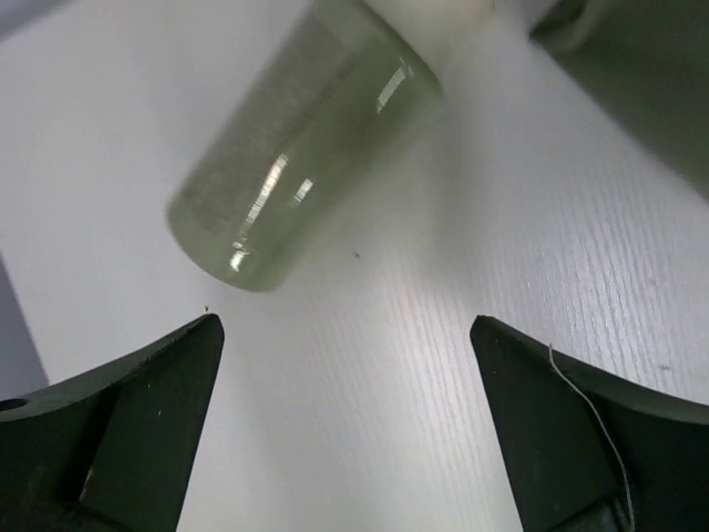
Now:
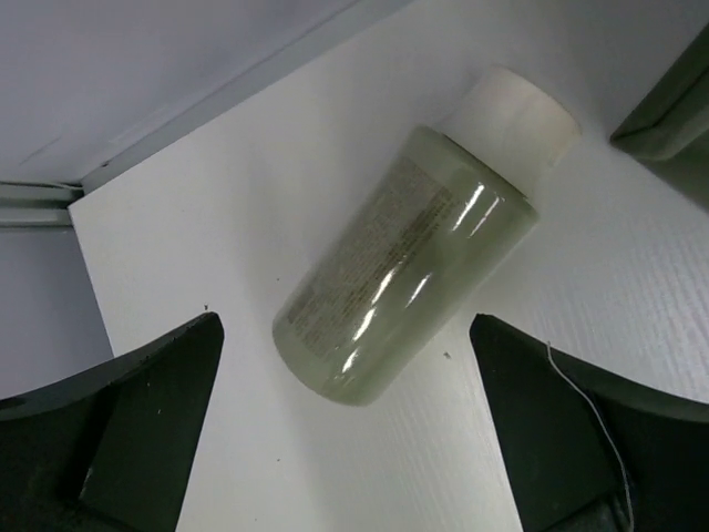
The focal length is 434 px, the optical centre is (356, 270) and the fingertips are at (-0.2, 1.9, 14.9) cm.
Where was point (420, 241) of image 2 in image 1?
[325, 110]
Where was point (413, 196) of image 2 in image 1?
[318, 60]
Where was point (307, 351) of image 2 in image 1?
[197, 225]
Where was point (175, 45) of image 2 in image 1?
out of view
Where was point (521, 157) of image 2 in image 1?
[433, 31]
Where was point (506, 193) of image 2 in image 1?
[415, 65]
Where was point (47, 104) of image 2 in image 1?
out of view
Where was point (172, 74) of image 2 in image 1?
out of view
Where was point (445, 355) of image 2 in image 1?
[356, 255]
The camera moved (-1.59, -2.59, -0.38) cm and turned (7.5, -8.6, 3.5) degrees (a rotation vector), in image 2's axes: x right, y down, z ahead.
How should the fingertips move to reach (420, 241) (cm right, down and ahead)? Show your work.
Same point in image 1: (325, 110)
Lens distortion: small
Without the rotation = (325, 110) rotated by (-7.5, 8.6, -3.5) degrees = (383, 172)
Disparity in y = 172 − 241 = -69 px
Pixels from centre = 172 − 270 = -98 px
Depth = (focal length × move down − pixels from centre × move ahead) ÷ disparity = (434 × (-2.59) − (-98) × (-0.38)) ÷ (-69) = (-1124.06 − 37.24) ÷ (-69) = -1161.3 ÷ (-69) = 16.8 cm
Right of the camera = (x − centre x) × depth ÷ focal length = (420 − 356) × 16.8 ÷ 434 = 2.5 cm
Down from the camera = (y − centre y) × depth ÷ focal length = (241 − 270) × 16.8 ÷ 434 = -1.1 cm
From the fingertips = (right, down, depth) − fingertips = (2.5, -1.1, 16.8) − (-0.2, 1.9, 14.9) = (2.7, -3.0, 1.9) cm
Would the fingertips close on that exact spot? no
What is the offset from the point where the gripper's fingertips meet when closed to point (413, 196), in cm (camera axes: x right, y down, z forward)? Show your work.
Same point in image 1: (318, 60)
Lens distortion: small
Without the rotation = (318, 60) rotated by (-7.5, 8.6, -3.5) degrees = (373, 128)
Disparity in y = 128 − 196 = -68 px
Pixels from centre = 128 − 270 = -142 px
Depth = (focal length × move down − pixels from centre × move ahead) ÷ disparity = (434 × (-2.59) − (-142) × (-0.38)) ÷ (-68) = (-1124.06 − 53.96) ÷ (-68) = -1178.02 ÷ (-68) = 17.3 cm
Right of the camera = (x − centre x) × depth ÷ focal length = (413 − 356) × 17.3 ÷ 434 = 2.3 cm
Down from the camera = (y − centre y) × depth ÷ focal length = (196 − 270) × 17.3 ÷ 434 = -2.9 cm
From the fingertips = (right, down, depth) − fingertips = (2.3, -2.9, 17.3) − (-0.2, 1.9, 14.9) = (2.5, -4.8, 2.4) cm
Would the fingertips close on that exact spot? no
